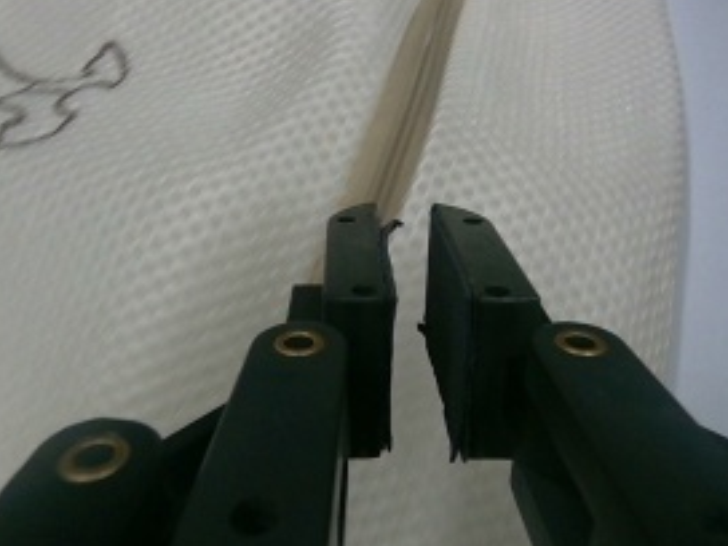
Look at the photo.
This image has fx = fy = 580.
The surface at (335, 303) and the zipper seen at (421, 97) are 0.10 m apart.
The camera is separated from the surface at (65, 220) by 0.15 m.
The zipper seen at (421, 97) is at a depth of 0.16 m.
From where the picture was taken, the surface at (721, 330) is about 0.15 m away.
Measured from the camera, the closer of the surface at (335, 303) and the surface at (228, 180) is the surface at (335, 303).
Looking at the surface at (405, 450) and the surface at (153, 119), the one further back is the surface at (153, 119).
The Euclidean distance from the surface at (228, 180) to the surface at (721, 330) measures 0.13 m.
